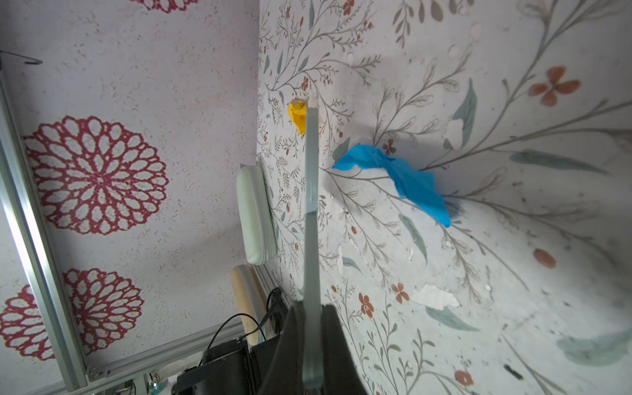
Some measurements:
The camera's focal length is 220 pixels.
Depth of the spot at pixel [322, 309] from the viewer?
3.4 inches
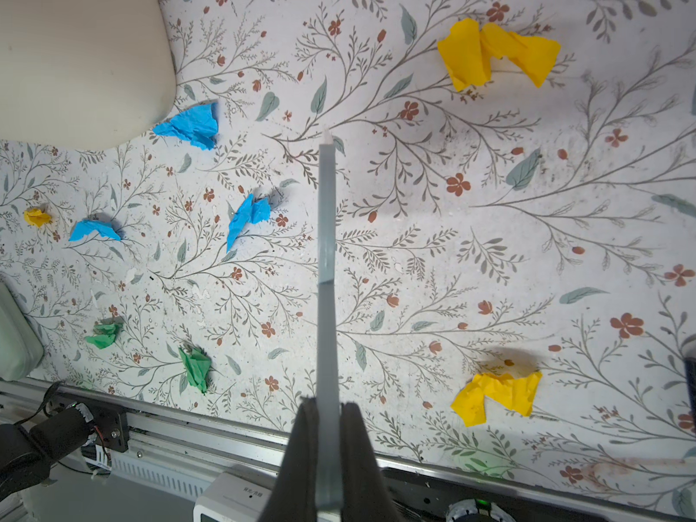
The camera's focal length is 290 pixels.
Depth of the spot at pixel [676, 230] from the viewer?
8.8 inches
